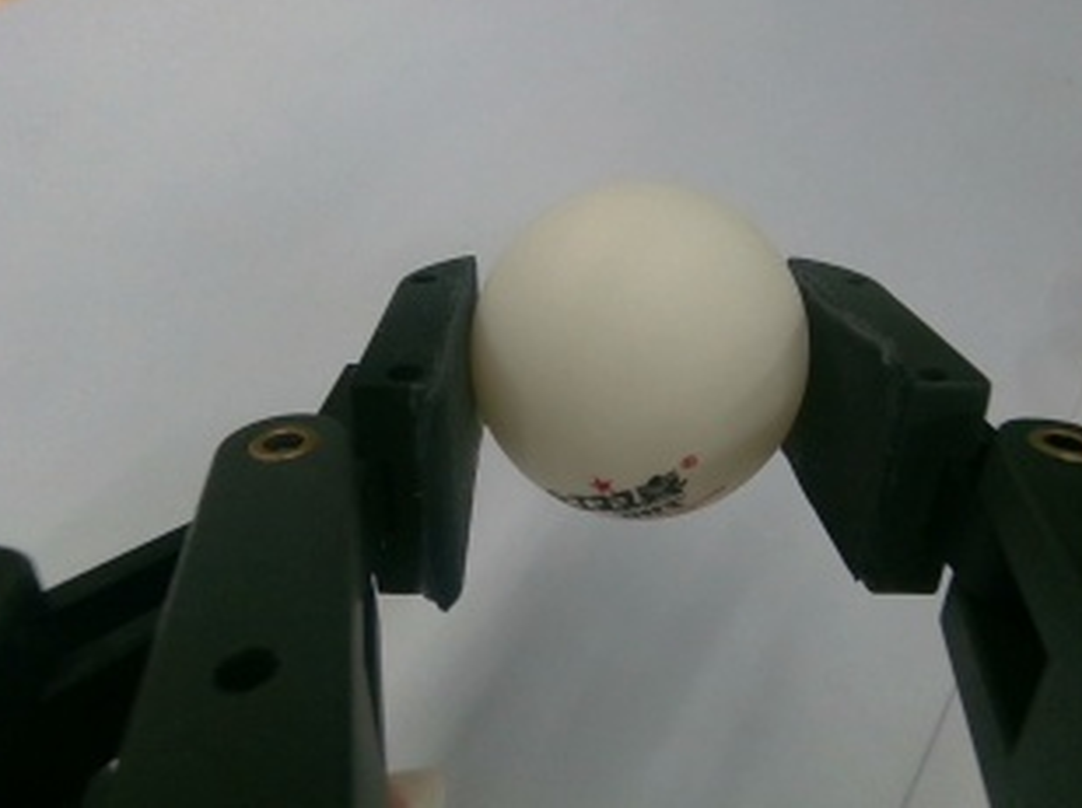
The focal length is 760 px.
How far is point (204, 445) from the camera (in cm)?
15.9
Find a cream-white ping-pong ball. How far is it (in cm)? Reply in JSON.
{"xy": [639, 327], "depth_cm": 8.0}
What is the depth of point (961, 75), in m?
0.254
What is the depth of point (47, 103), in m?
0.195
